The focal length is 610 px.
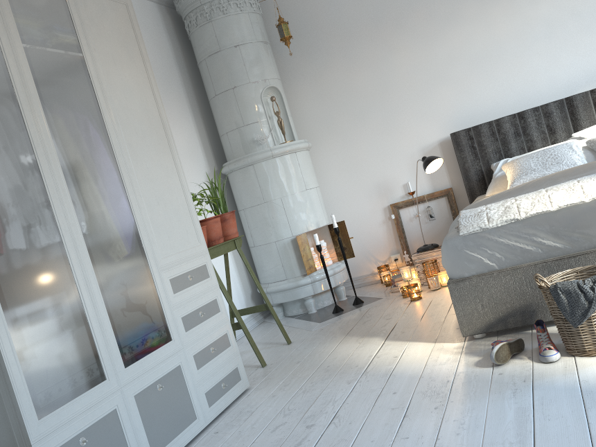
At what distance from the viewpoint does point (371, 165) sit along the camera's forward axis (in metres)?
5.25

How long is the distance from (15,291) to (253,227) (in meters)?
2.02

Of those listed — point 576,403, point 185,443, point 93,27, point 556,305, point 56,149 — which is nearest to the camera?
point 576,403

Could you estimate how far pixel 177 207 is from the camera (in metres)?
3.12

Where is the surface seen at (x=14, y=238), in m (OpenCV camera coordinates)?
(-1.50, 0.08, 3.21)

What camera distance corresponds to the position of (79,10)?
9.14 ft

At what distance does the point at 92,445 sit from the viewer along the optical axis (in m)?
2.20

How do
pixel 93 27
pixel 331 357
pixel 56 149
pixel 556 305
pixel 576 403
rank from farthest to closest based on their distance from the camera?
pixel 56 149
pixel 331 357
pixel 93 27
pixel 556 305
pixel 576 403

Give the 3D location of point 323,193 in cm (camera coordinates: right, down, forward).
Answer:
(23, -27, 543)

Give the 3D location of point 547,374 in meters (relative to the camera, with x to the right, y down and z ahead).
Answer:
(0.95, 0.57, 2.34)

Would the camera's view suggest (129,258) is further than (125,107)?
Yes

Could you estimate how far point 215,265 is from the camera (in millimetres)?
4778

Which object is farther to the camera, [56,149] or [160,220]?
[56,149]

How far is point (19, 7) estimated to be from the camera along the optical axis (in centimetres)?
396

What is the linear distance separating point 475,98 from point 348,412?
318 cm

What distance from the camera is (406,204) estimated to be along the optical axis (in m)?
5.16

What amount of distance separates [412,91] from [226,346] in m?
2.84

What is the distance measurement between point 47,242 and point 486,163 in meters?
3.23

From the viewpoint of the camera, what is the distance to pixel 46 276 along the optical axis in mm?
3308

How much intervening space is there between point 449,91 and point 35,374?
3.65 meters

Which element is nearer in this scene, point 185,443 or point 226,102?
point 185,443

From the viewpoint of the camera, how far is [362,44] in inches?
202

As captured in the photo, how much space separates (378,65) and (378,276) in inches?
70.1
